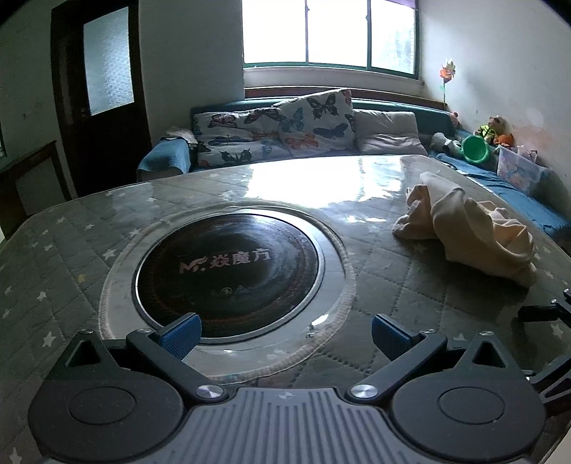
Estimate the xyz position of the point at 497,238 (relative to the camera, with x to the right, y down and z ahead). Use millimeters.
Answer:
(264, -16, 255)

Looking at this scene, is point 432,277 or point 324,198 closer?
point 432,277

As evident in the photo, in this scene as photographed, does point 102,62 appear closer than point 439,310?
No

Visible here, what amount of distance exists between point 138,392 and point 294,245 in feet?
0.976

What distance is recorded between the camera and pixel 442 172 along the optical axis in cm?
58.9

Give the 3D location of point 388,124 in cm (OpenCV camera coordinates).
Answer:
(80.5, -100.8, 182.7)

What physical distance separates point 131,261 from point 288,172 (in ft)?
1.196

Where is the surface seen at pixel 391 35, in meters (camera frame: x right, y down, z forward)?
(1.211, -2.496, 2.122)

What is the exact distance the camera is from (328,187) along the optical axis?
485 mm

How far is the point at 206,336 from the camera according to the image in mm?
232

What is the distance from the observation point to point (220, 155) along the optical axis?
5.137 feet

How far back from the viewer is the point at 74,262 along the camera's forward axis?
31.8 cm

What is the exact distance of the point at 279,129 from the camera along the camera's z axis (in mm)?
1718

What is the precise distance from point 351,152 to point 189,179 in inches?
59.37

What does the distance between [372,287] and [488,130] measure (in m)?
2.411

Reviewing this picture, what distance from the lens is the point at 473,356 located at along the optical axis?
0.065m

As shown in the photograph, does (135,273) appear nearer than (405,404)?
No

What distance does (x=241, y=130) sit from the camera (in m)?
1.669

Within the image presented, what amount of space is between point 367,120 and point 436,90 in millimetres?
1371

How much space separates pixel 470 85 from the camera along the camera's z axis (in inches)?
67.56

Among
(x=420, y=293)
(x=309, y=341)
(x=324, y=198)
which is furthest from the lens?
(x=324, y=198)

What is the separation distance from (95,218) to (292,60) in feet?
8.763

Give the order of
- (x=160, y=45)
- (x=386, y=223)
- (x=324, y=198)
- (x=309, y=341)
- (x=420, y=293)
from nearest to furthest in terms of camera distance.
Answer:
(x=309, y=341) → (x=420, y=293) → (x=386, y=223) → (x=324, y=198) → (x=160, y=45)
